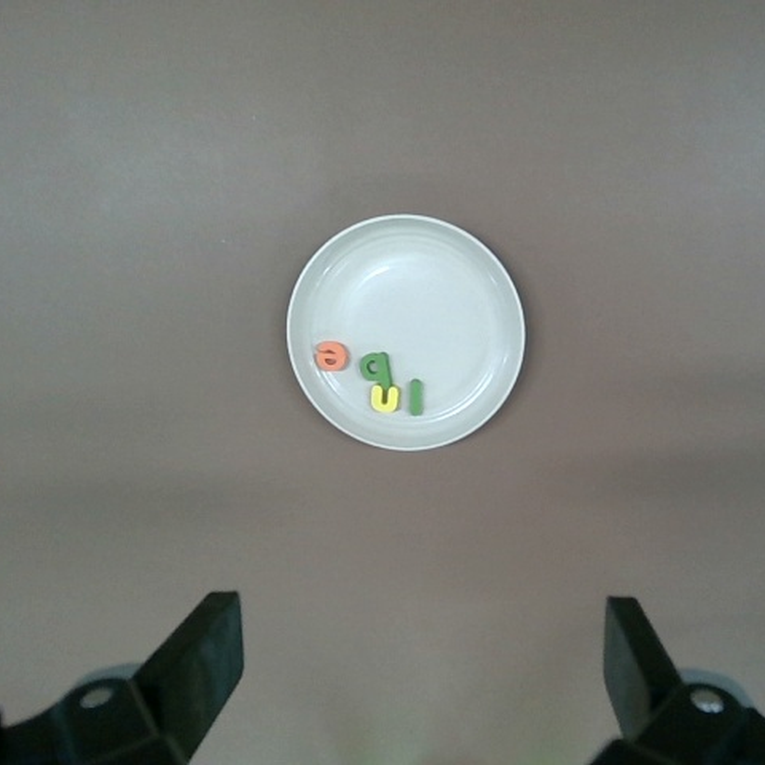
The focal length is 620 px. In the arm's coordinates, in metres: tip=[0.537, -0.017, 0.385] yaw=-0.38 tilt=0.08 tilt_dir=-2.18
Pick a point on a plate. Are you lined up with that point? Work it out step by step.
Plate: at (407, 322)
Going straight down, the gripper lands at: (460, 367)
Gap right in the image ≈ -0.046 m
Gap up in the image ≈ 0.040 m
Image right, in the arm's axes = (cos(yaw), sin(yaw)) = (cos(-0.38), sin(-0.38)) = (0.929, -0.371)
Image up, in the arm's axes = (-sin(yaw), cos(yaw)) = (0.371, 0.929)
Move = gap right × image right + gap up × image up = -0.046 × (0.929, -0.371) + 0.040 × (0.371, 0.929) = (-0.028, 0.054) m
New position = tip + move = (0.537, -0.017) + (-0.028, 0.054) = (0.509, 0.037) m
Length of the move = √((-0.028)² + 0.054²) = 0.061 m
Lined up (within 0.02 m)? 0.061 ≥ 0.02, so no
